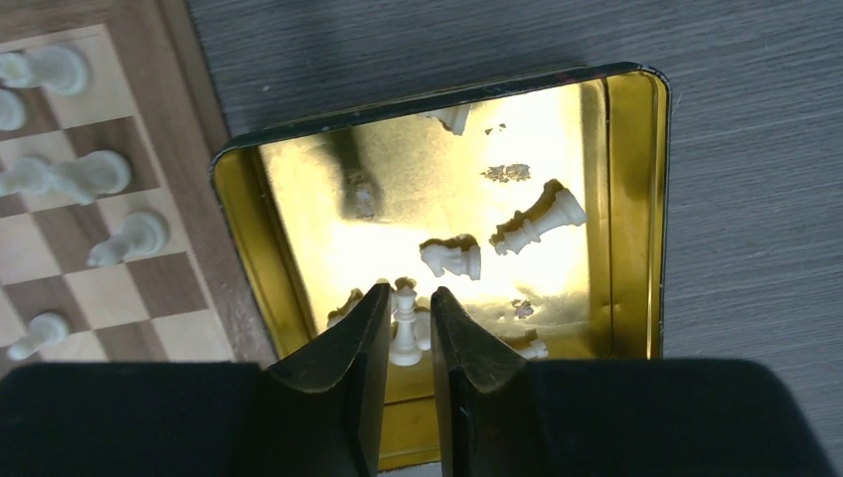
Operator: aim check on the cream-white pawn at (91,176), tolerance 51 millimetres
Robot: no
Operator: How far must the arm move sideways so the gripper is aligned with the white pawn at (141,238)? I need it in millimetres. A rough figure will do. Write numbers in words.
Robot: left one hundred fourteen millimetres
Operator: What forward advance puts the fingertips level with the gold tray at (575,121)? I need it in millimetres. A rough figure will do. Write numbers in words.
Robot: ninety-two millimetres
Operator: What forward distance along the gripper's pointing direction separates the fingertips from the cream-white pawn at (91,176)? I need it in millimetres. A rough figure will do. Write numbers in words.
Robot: forty-five millimetres
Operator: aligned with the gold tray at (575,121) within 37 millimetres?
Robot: no
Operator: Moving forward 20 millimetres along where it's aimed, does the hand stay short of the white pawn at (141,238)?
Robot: yes
